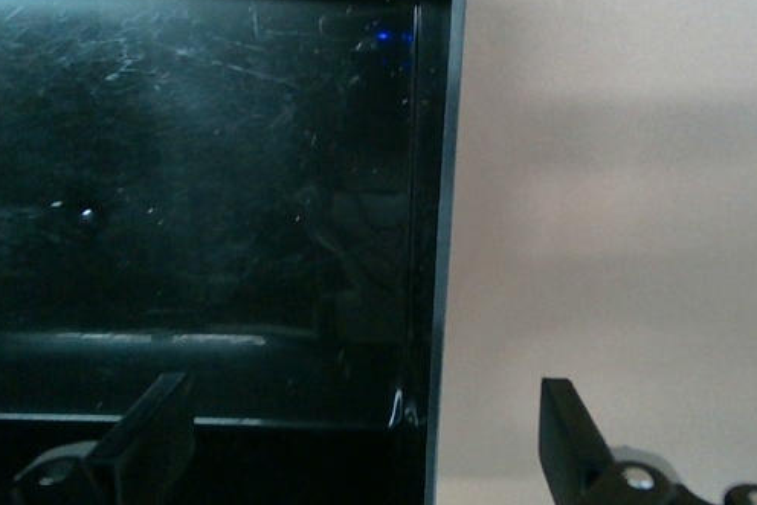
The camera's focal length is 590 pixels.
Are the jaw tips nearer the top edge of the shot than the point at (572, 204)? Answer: No.
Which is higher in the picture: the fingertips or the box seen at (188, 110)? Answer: The box seen at (188, 110).
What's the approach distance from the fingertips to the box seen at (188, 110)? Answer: 11 centimeters.
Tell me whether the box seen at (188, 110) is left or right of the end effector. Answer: Left.
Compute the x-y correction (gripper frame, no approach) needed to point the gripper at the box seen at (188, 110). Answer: Left 9 centimeters and up 8 centimeters.
